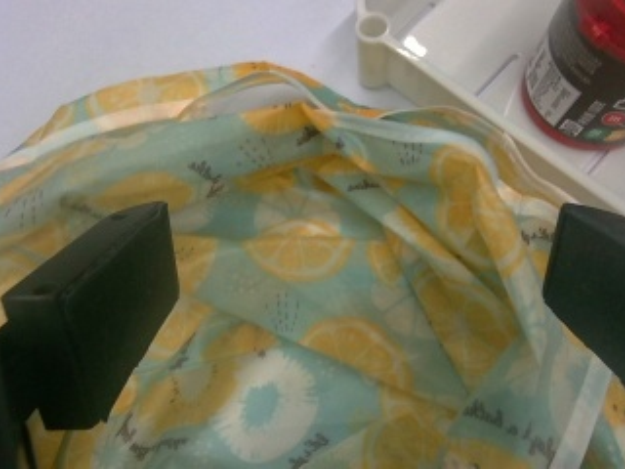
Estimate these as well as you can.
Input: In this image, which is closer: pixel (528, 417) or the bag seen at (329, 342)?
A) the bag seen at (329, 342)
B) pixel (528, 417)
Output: B
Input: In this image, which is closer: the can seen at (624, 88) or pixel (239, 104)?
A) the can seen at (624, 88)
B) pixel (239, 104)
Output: A
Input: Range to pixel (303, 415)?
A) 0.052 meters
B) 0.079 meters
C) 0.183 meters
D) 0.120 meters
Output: C
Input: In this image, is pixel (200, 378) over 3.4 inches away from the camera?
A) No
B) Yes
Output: B
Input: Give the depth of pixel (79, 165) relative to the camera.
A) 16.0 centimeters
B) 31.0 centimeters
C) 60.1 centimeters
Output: A
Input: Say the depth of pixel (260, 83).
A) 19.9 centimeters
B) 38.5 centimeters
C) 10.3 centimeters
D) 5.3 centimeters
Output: A
